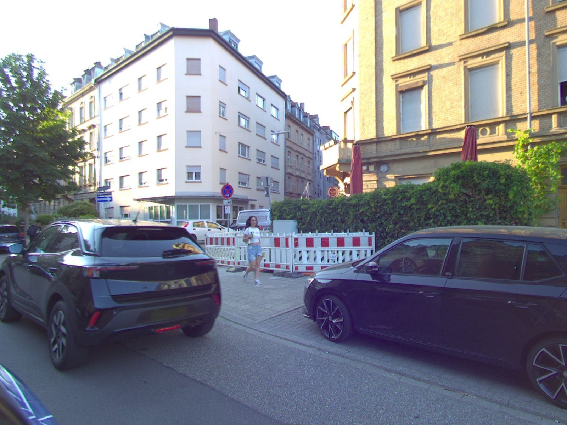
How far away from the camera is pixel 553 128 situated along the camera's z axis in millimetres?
11961

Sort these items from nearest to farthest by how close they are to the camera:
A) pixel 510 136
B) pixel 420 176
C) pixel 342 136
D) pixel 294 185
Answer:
pixel 510 136
pixel 420 176
pixel 342 136
pixel 294 185

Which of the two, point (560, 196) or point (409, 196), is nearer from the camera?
point (409, 196)

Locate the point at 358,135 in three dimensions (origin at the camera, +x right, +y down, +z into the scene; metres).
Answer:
(3.69, -3.64, 17.12)

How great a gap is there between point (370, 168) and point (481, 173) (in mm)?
9586

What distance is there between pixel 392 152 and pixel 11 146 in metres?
21.2

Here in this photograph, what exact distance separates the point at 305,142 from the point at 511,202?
45.7m

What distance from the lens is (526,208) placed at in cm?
673

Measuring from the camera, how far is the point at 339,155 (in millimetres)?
17125

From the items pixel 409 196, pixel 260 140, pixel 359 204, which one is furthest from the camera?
pixel 260 140

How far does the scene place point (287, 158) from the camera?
44836mm

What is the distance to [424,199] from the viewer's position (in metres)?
8.08

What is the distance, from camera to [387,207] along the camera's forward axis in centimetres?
860

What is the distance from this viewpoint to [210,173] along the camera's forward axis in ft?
94.8

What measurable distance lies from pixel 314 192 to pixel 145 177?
2892 centimetres

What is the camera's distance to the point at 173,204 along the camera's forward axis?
28.8 m

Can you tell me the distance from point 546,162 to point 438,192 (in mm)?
7265

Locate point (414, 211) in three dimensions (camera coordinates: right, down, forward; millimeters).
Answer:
(3100, -14, 8218)

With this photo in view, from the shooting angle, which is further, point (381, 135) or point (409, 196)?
point (381, 135)

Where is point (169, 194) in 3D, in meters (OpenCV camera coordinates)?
(-9.29, -1.42, 29.23)

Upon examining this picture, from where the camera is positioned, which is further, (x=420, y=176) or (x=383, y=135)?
(x=383, y=135)

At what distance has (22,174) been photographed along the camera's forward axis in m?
19.4

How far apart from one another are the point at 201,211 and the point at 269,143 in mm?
14058
